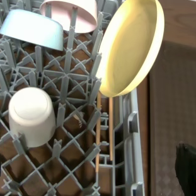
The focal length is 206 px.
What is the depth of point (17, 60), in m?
0.42
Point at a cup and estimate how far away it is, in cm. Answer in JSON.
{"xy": [32, 117], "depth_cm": 26.3}
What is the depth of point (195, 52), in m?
0.52
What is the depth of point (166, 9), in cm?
60.4
